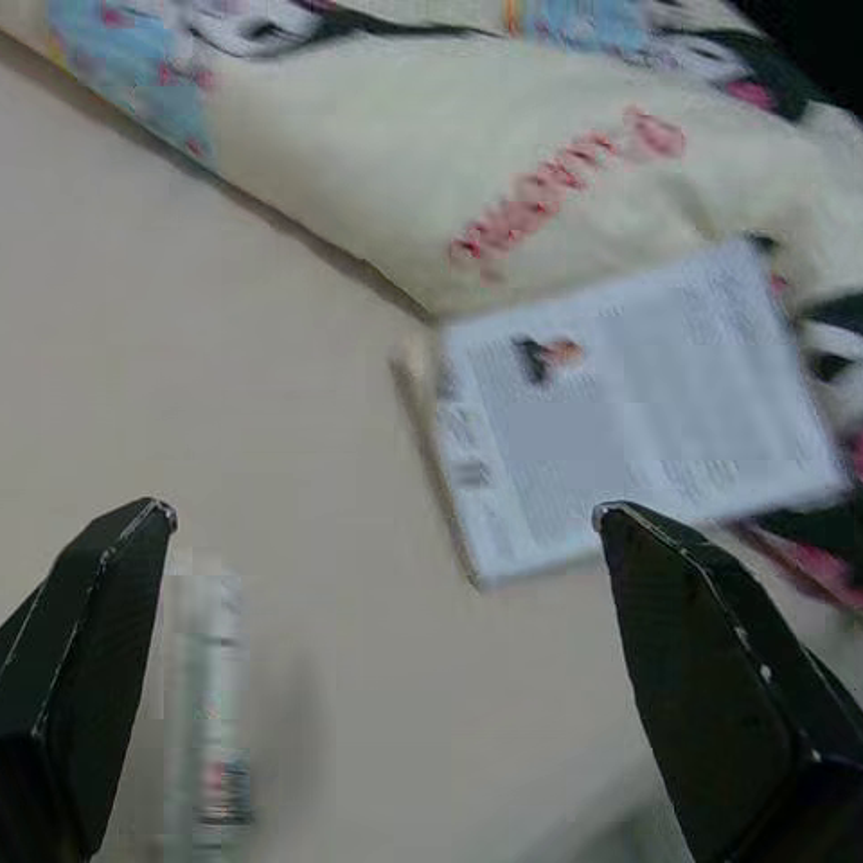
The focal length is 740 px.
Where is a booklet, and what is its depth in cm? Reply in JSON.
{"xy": [624, 434], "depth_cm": 39.4}
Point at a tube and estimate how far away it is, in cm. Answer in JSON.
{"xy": [213, 721], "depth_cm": 32.8}
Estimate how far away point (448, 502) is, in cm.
40.7
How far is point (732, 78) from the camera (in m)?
0.594
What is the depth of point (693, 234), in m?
0.414
